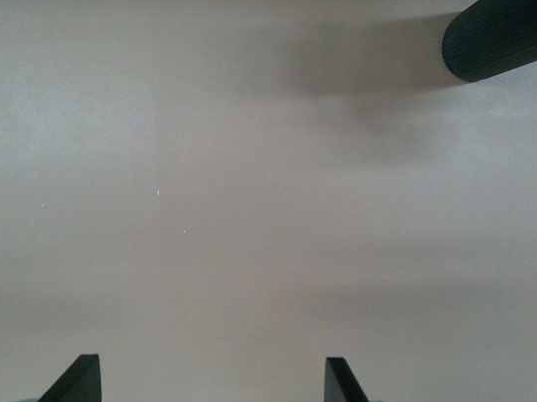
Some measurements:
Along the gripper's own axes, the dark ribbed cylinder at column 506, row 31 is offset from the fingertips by 28.0 cm to the right, 23.1 cm up and 24.5 cm forward.
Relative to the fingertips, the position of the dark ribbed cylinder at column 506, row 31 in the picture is higher.
